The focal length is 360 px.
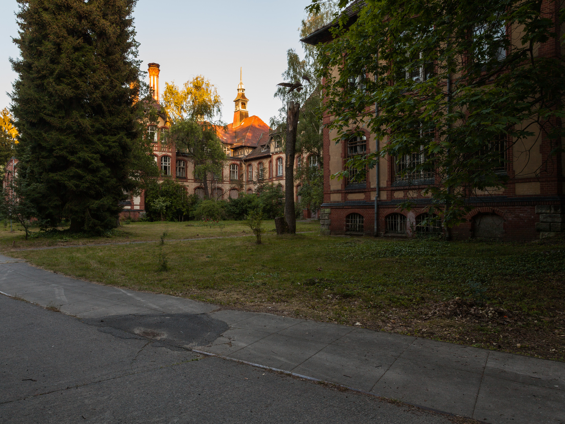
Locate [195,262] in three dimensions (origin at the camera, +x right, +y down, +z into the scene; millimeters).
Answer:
(-2685, 1561, 10979)

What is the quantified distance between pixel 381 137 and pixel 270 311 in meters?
5.04

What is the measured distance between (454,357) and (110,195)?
18561 mm

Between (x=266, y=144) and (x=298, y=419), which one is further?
(x=266, y=144)

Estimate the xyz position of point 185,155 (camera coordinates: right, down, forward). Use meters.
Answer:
(-12.22, -7.15, 45.13)

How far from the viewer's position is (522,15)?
6.44 m

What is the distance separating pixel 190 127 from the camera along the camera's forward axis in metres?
36.0

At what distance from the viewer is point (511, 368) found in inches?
150

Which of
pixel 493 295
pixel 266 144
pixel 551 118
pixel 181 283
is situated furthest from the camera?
pixel 266 144

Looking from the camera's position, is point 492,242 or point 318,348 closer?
point 318,348

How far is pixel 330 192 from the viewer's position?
1876 centimetres

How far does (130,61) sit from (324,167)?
12311mm

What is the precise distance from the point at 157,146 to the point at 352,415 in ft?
143

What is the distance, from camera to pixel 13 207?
1672cm

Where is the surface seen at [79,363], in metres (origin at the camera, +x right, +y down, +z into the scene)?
(-2.26, 1.68, 3.97)

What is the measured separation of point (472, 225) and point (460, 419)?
1209 centimetres

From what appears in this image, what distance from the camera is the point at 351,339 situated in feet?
15.3

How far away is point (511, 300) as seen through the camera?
20.1 feet

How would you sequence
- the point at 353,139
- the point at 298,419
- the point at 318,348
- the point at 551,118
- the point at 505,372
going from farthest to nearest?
the point at 353,139 → the point at 551,118 → the point at 318,348 → the point at 505,372 → the point at 298,419

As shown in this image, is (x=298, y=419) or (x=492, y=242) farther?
(x=492, y=242)

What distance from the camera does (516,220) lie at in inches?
490

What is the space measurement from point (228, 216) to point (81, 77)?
2310 cm

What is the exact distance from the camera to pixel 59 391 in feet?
11.0
